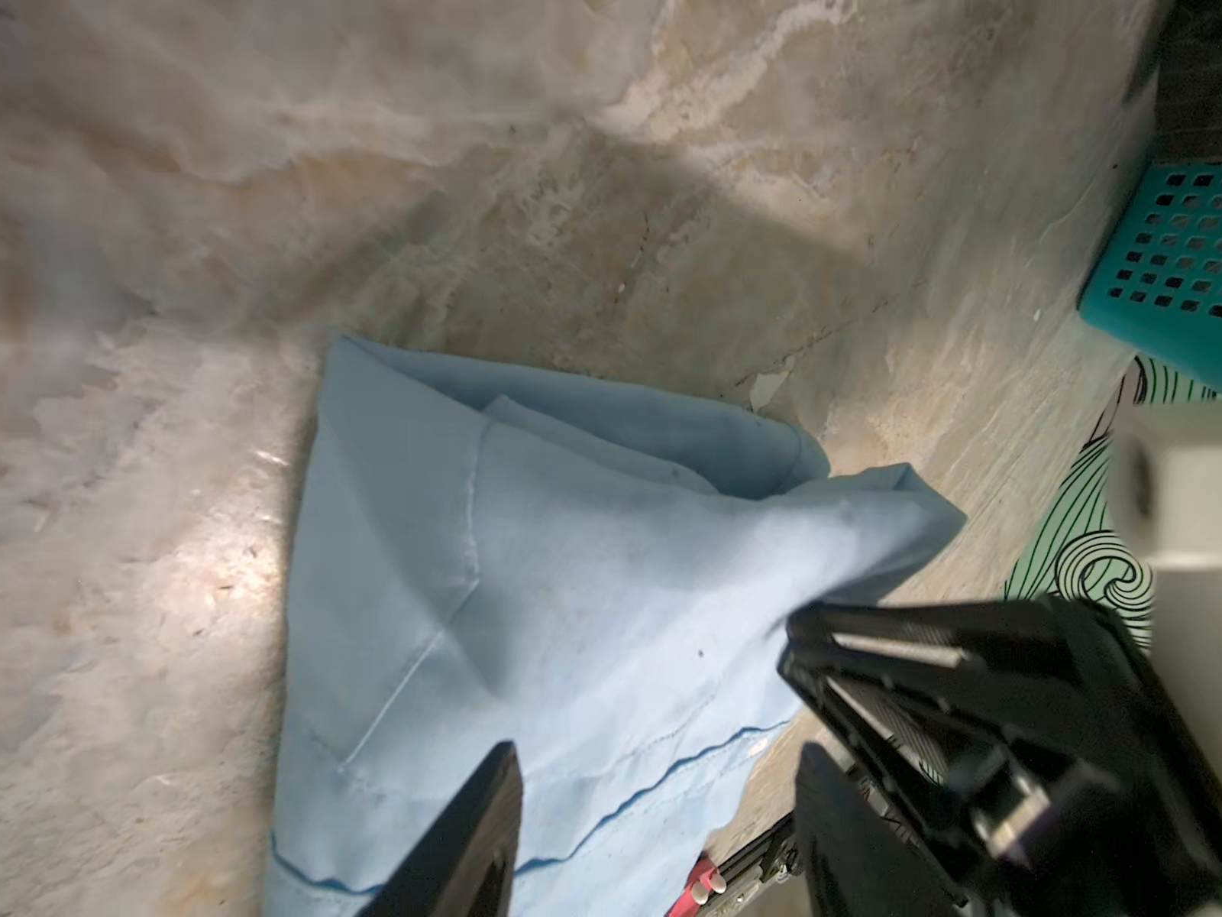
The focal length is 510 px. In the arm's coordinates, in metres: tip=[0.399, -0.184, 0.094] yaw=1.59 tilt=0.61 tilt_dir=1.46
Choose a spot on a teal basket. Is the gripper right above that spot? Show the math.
Teal basket: at (1205, 262)
Going straight down, the gripper lands at: (490, 525)
Gap right in the picture ≈ 0.413 m
Gap up in the picture ≈ 0.036 m
Picture right, in the arm's axes = (cos(yaw), sin(yaw)) = (cos(1.59), sin(1.59)) = (-0.019, 1.000)
Picture up, in the arm's axes = (-sin(yaw), cos(yaw)) = (-1.000, -0.019)
Move = gap right × picture right + gap up × picture up = 0.413 × (-0.019, 1.000) + 0.036 × (-1.000, -0.019) = (-0.044, 0.412) m
New position = tip + move = (0.399, -0.184) + (-0.044, 0.412) = (0.355, 0.228) m
Distance to move = √((-0.044)² + 0.412²) = 0.414 m
Lined up (within 0.02 m)? 0.414 ≥ 0.02, so no
